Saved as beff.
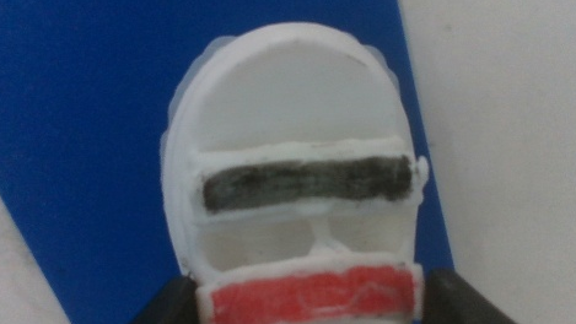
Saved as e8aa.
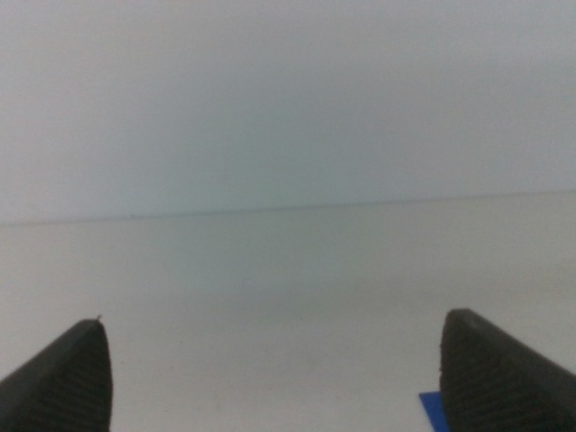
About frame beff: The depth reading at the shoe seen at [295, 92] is 12 cm.
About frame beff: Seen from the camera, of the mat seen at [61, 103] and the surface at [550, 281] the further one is the surface at [550, 281].
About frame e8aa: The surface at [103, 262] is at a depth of 57 cm.
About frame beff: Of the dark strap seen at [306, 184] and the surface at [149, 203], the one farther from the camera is the surface at [149, 203].
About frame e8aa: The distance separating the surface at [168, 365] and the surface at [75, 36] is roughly 32 cm.
